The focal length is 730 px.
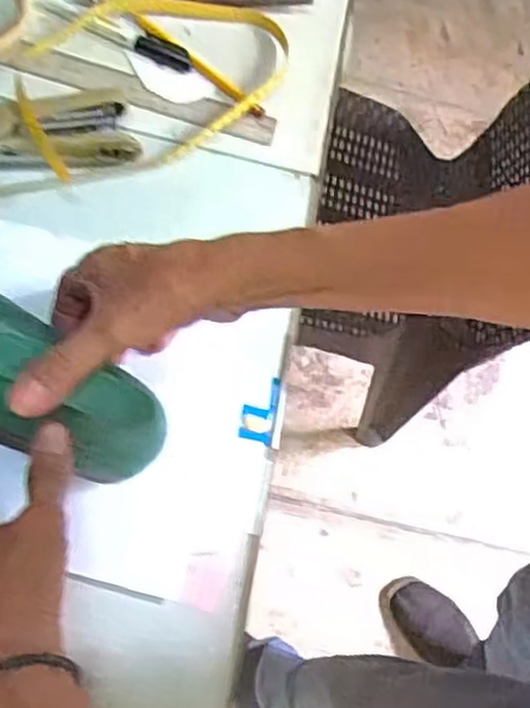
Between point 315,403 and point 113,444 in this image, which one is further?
point 315,403

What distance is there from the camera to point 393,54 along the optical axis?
1.501 meters

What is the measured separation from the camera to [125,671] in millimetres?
449

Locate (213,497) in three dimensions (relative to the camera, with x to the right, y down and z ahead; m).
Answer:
(-0.035, 0.097, 0.493)

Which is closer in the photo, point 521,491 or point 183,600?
point 183,600

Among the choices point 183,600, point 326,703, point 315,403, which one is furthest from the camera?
point 315,403

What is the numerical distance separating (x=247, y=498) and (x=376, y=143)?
62.7cm

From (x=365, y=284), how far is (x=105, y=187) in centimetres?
25.3

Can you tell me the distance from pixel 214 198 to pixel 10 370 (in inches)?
9.53

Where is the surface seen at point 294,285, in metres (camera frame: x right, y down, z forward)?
(0.015, -0.036, 0.387)

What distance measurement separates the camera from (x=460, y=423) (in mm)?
1312

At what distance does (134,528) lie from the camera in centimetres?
47.5

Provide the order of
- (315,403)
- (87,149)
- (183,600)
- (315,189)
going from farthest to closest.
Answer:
1. (315,403)
2. (315,189)
3. (87,149)
4. (183,600)

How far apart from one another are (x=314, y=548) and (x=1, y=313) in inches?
34.00

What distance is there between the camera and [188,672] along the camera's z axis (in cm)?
46.2

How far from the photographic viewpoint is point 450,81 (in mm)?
1527

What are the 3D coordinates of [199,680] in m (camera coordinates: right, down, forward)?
(-0.042, 0.206, 0.461)

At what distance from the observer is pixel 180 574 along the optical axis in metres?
0.471

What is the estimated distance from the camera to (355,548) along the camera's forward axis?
1.221m

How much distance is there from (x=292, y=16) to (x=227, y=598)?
0.473 m

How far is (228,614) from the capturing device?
1.565 feet

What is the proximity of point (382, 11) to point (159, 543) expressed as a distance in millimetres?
1383

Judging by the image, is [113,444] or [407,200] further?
[407,200]
